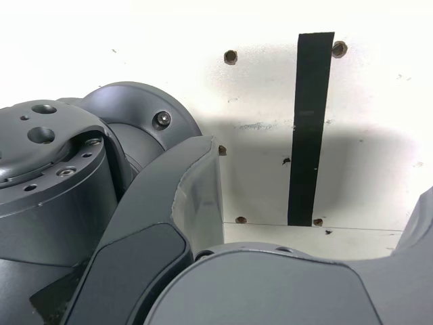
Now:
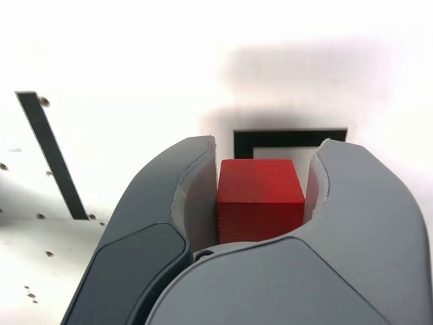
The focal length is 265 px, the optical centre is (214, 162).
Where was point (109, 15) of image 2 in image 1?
out of view
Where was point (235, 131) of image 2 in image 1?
out of view
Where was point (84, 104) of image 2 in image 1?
[408, 52]
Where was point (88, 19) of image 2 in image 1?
out of view
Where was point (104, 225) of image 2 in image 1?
[329, 235]
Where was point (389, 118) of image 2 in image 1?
out of view
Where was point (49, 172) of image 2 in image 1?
[289, 161]
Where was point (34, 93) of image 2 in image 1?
[332, 35]
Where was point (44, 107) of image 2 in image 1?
[334, 58]
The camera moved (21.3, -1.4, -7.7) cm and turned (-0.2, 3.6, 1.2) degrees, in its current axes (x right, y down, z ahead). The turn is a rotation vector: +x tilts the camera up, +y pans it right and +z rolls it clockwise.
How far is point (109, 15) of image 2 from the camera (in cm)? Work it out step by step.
Match in image 1: out of view, so can't triangulate
Depth by eye ≈ 19.4 cm
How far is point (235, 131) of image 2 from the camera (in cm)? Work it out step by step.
Match in image 1: out of view, so can't triangulate
Depth by eye ≈ 23.3 cm
